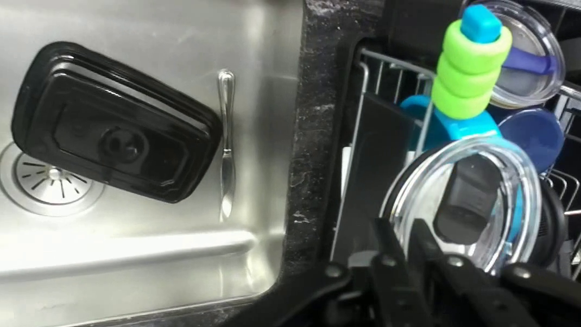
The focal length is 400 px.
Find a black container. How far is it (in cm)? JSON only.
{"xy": [104, 123], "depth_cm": 45.9}
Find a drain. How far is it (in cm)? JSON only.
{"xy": [49, 190], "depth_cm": 52.2}
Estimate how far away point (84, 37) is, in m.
0.456
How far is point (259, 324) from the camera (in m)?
0.097
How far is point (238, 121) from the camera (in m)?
0.563
